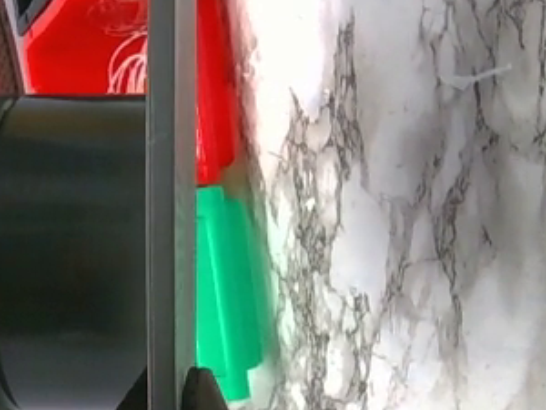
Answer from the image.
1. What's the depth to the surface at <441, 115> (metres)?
0.281
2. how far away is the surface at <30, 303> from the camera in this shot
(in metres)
0.143
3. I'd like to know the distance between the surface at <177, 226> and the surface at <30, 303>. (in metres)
0.062
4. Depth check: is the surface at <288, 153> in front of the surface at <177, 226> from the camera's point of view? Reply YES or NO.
NO.
